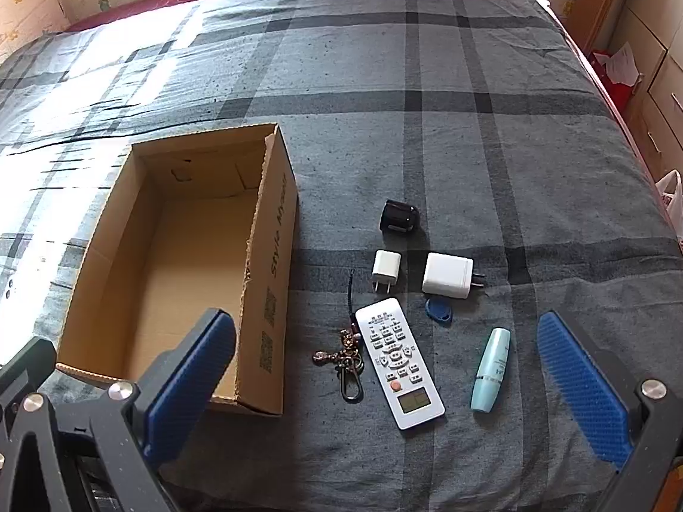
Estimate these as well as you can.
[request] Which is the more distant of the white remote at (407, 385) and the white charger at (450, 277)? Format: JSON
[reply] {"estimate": "white charger"}
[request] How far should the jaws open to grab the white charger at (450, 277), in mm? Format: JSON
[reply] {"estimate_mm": 44}
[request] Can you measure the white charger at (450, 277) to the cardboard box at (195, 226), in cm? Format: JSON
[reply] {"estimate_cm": 33.5}
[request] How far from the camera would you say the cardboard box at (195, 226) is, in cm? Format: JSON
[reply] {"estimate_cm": 44.6}
